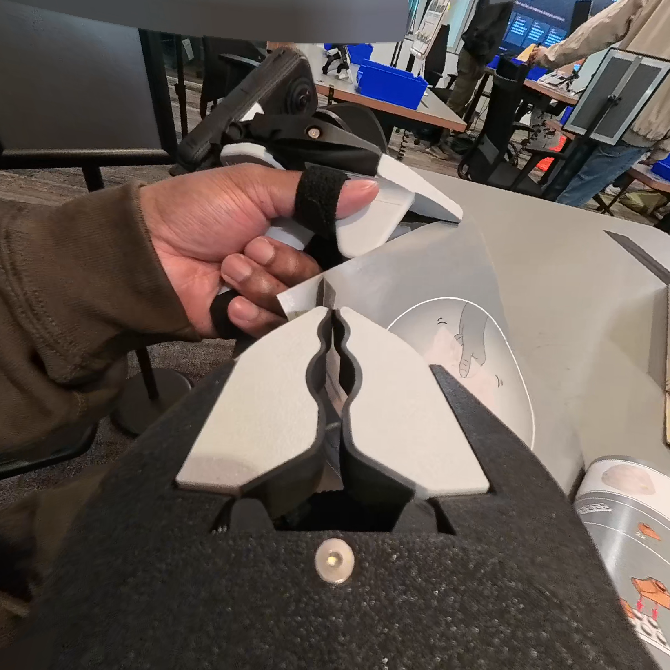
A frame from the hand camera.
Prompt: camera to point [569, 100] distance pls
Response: Estimated at 253.3 cm.

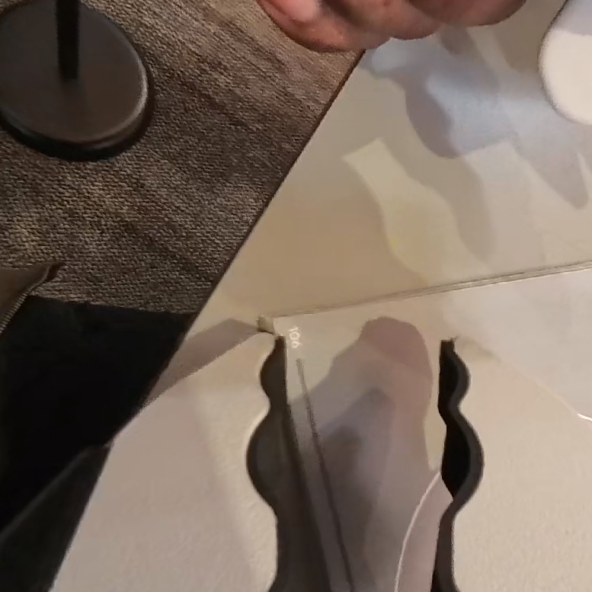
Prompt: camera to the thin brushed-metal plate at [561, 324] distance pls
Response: Estimated at 18.1 cm.

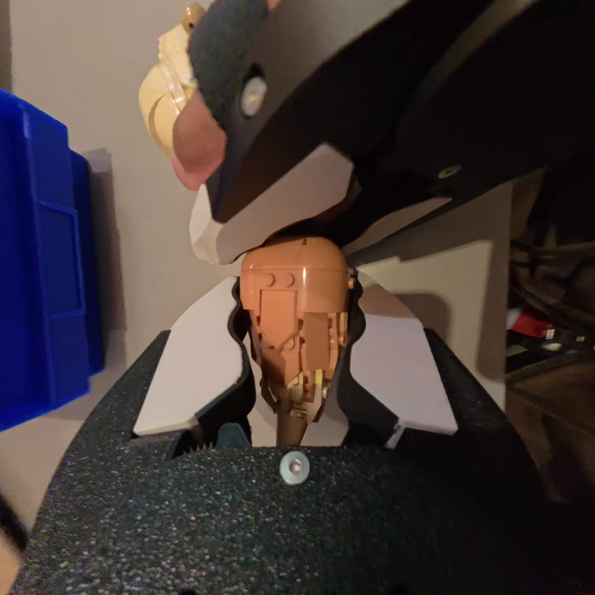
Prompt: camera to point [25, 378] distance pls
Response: Estimated at 16.0 cm.

